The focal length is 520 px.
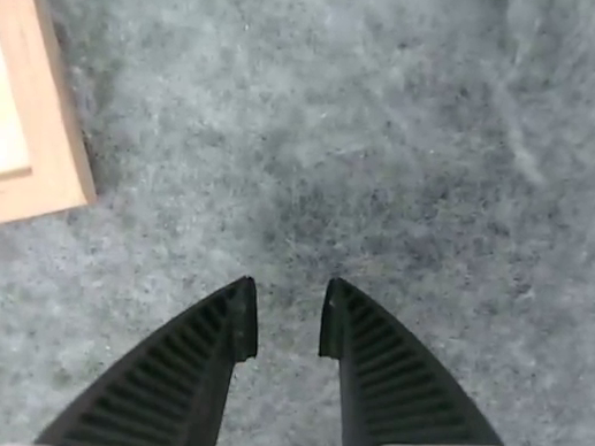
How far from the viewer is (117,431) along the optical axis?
0.082 metres

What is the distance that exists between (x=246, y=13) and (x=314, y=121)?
0.032m

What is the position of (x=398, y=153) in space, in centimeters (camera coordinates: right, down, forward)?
(2.7, -1.8, 13.8)

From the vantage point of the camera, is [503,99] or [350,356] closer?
[350,356]

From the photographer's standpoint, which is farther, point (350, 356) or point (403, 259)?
point (403, 259)

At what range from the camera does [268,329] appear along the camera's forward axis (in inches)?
5.63

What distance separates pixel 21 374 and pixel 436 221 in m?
0.119

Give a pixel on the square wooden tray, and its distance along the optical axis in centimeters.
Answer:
(50,109), 12.6 centimeters

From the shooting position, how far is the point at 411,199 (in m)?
0.140

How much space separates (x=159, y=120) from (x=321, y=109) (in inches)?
1.67

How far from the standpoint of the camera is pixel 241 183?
13.7 centimetres

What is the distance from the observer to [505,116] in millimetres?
139

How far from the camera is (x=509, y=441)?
5.98 inches

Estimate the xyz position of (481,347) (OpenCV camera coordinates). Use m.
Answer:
(0.050, 0.034, 0.147)

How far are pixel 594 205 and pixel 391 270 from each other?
57 mm

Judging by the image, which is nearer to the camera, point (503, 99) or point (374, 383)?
point (374, 383)

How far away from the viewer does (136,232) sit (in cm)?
13.8

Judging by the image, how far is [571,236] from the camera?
0.473 ft
